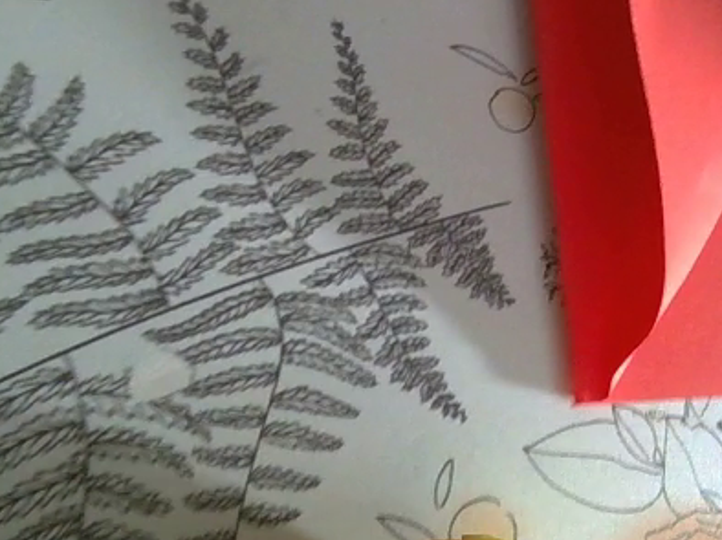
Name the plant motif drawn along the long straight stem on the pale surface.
fern fronds
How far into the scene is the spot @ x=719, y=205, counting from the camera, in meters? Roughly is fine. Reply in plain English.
The camera is 0.12 m from the spot @ x=719, y=205.
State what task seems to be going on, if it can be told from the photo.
possibly handling a red paper item
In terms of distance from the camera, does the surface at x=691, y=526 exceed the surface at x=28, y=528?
Yep
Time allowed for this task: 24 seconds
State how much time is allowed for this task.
The time allowed for this task is 24 seconds.
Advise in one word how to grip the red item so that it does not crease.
Gently
